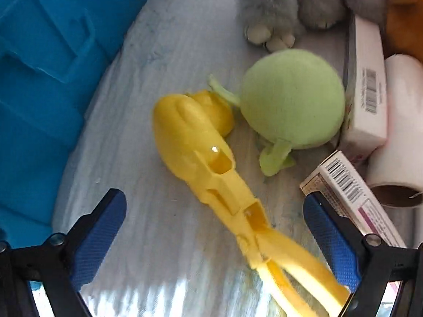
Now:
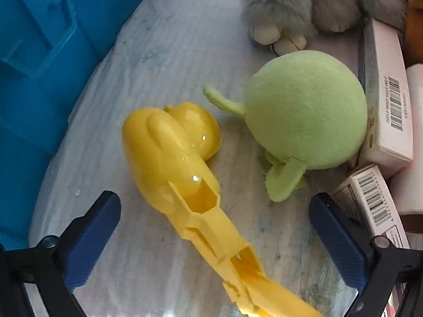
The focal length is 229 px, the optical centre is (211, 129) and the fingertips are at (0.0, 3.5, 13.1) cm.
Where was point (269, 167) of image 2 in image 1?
[263, 148]
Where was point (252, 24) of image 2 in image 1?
[246, 26]
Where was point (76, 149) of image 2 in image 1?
[94, 143]
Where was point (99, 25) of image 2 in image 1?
[108, 31]
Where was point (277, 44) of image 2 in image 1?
[269, 42]
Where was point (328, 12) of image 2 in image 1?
[313, 11]
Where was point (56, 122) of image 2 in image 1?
[77, 121]
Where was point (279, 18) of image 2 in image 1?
[268, 20]
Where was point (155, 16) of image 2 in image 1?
[158, 19]
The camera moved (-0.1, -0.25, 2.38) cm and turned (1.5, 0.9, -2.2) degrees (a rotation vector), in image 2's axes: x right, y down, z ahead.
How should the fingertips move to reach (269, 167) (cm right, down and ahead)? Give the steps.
Same point in image 1: (263, 148)
Lens distortion: too large to triangulate
Estimated depth: about 12.3 cm
Right of the camera = (x - centre x) * depth / focal length = (269 - 211) * 12.3 / 229 = 3.1 cm
Down from the camera = (y - centre y) * depth / focal length = (167 - 129) * 12.3 / 229 = 2.0 cm
From the fingertips = (right, down, depth) - fingertips = (3.1, 2.0, 12.3) - (0.0, 3.5, 13.1) = (3.1, -1.5, -0.8) cm
Between the fingers? maybe
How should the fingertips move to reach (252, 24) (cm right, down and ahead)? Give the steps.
Same point in image 1: (246, 26)
Lens distortion: significant, but it mostly cancels in the depth
Corrected for the turn = (246, 26) rotated by (-1.5, -0.9, 2.2) degrees = (246, 35)
Shift in y = 35 - 24 = 11 px
Pixels from centre = 35 - 129 = -94 px
Depth = (focal length * move down - pixels from centre * move ahead) / shift = (229 * (-0.25) - (-94) * 2.38) / 11 = (-57.25 - (-223.72)) / 11 = 166.47 / 11 = 15.1 cm
Right of the camera: about 3.0 cm
Down from the camera: about -7.5 cm
From the fingertips = (right, down, depth) - fingertips = (3.0, -7.5, 15.1) - (0.0, 3.5, 13.1) = (3.0, -11.0, 2.0) cm
Between the fingers? no
